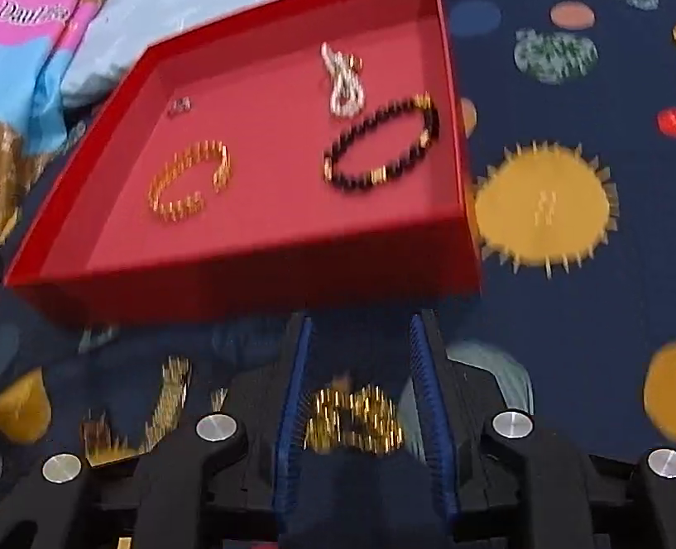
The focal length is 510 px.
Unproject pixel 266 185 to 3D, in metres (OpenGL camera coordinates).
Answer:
(-0.041, 0.050, -0.288)

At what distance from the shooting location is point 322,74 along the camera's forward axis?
339mm

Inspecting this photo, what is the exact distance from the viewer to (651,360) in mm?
158

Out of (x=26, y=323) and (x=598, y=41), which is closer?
(x=598, y=41)

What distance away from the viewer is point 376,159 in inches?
10.55

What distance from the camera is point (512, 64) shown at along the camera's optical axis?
277 millimetres

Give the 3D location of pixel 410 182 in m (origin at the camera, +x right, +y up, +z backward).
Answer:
(0.036, 0.045, -0.249)

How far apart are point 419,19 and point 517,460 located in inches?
13.53

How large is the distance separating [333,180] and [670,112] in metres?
0.18

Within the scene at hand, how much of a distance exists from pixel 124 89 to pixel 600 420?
0.37 metres

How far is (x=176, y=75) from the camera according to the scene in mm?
397

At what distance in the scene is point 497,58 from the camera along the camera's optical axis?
0.28 m

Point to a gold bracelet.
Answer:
(354,419)

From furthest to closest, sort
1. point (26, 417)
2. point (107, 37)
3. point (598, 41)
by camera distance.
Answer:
point (107, 37) > point (598, 41) > point (26, 417)

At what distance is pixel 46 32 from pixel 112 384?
469 mm

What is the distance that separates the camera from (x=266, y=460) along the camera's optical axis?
76 millimetres

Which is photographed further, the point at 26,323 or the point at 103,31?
the point at 103,31

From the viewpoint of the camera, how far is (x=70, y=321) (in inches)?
10.49
